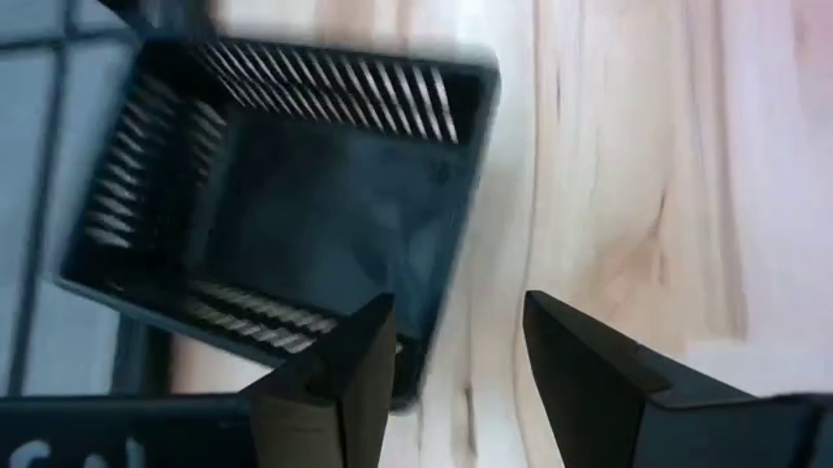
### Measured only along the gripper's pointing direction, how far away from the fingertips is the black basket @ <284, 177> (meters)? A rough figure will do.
0.11 meters forward.

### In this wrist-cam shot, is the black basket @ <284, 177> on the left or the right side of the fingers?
Left.

